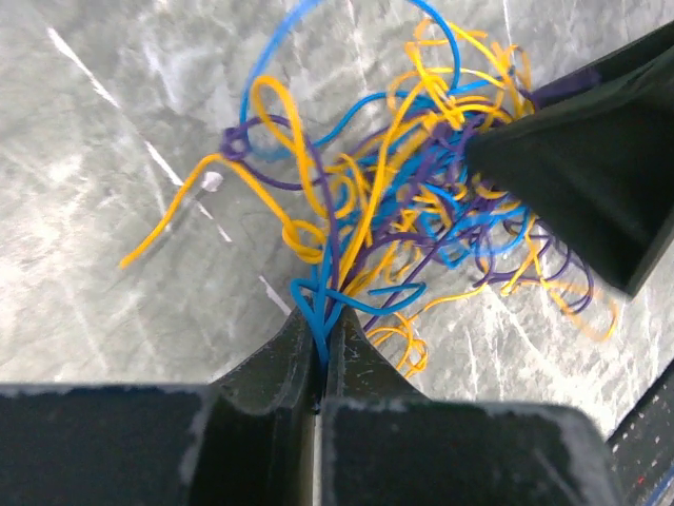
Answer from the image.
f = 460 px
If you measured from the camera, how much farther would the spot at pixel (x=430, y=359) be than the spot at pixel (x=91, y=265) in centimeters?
5.8
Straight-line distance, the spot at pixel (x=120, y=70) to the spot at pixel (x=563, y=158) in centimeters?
14.1
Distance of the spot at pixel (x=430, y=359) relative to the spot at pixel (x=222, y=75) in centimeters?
14.3
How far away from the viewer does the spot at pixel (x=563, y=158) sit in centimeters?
14.4
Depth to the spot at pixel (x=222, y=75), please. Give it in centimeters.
15.1
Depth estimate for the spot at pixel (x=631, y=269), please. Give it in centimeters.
13.6
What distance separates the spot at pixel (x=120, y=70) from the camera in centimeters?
14.0
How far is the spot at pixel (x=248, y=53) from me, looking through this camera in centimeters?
15.4
